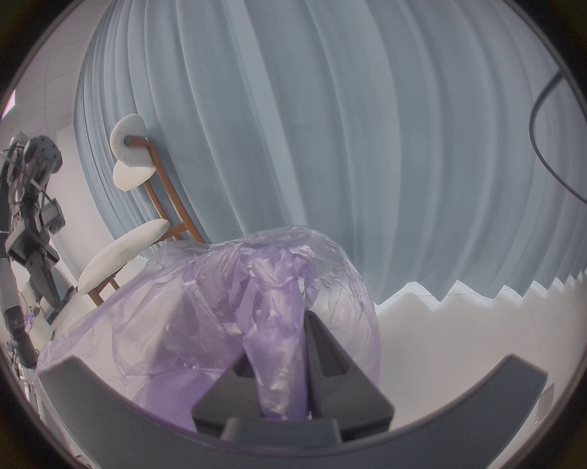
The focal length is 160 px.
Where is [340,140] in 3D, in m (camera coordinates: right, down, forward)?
(0.111, -0.217, 0.324)

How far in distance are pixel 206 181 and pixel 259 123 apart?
0.869 feet

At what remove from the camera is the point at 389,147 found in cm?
22.4

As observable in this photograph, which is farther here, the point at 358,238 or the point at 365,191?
the point at 358,238

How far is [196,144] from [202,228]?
29.3 cm

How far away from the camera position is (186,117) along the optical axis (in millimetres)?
374

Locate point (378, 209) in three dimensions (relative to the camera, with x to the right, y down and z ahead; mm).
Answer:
(188, -57, 318)

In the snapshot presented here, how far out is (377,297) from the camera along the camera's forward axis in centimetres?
43.2

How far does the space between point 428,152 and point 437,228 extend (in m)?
0.202

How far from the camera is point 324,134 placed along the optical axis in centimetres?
30.4

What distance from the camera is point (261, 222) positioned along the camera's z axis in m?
0.465

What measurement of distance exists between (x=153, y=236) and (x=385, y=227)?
2.045 ft

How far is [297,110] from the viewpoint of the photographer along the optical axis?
26.3 cm

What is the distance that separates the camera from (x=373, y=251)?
15.49 inches

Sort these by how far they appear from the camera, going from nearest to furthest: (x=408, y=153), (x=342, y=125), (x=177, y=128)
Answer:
(x=408, y=153) < (x=342, y=125) < (x=177, y=128)

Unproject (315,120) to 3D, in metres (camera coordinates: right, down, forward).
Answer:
(0.049, -0.239, 0.284)

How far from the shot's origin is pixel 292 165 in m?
0.306

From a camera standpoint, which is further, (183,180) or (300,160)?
(183,180)

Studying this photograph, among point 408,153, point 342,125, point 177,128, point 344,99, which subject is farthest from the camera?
point 177,128

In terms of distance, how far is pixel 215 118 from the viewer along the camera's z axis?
310 millimetres

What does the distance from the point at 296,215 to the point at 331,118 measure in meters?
0.235

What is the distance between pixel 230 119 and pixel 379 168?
36.6 cm

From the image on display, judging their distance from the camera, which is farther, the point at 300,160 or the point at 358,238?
the point at 358,238
